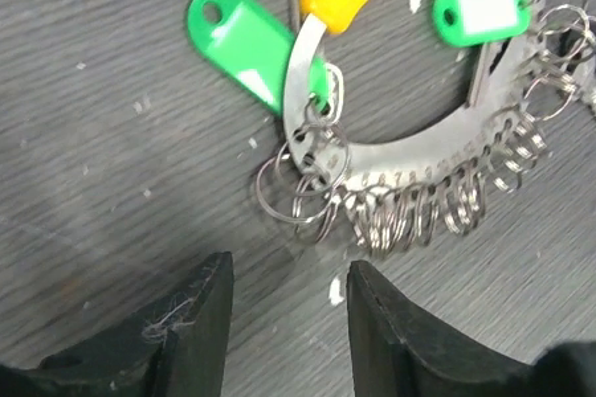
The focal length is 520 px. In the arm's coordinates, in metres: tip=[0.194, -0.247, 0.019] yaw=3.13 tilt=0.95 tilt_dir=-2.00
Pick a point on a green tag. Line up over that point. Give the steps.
Green tag: at (474, 13)
Going straight down, the gripper lands at: (270, 263)
Error right in the picture ≈ 0.077 m
Error up in the picture ≈ 0.086 m
Picture right, in the arm's axes = (cos(yaw), sin(yaw)) = (cos(3.13), sin(3.13)) = (-1.000, 0.012)
Picture up, in the arm's axes = (-sin(yaw), cos(yaw)) = (-0.012, -1.000)
Move = error right × picture right + error up × picture up = 0.077 × (-1.000, 0.012) + 0.086 × (-0.012, -1.000) = (-0.078, -0.085) m
Target = tip + move = (0.194, -0.247) + (-0.078, -0.085) = (0.116, -0.332) m
Distance to move = √((-0.078)² + (-0.085)²) = 0.115 m
Already lined up (within 0.02 m)? 0.115 ≥ 0.02, so no
